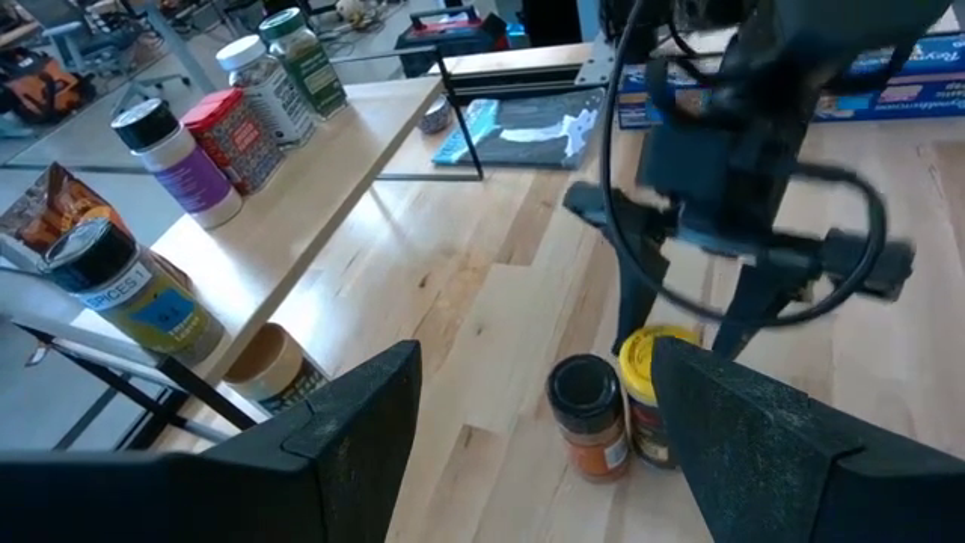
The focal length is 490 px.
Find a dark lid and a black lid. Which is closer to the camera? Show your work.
Dark lid: at (145, 122), depth: about 38.5 cm
Black lid: at (584, 397), depth: about 29.0 cm
Depths: 29.0 < 38.5
Closer to the camera: black lid
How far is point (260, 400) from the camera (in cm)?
37.5
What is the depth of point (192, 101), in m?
3.582
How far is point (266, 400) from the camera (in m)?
0.376
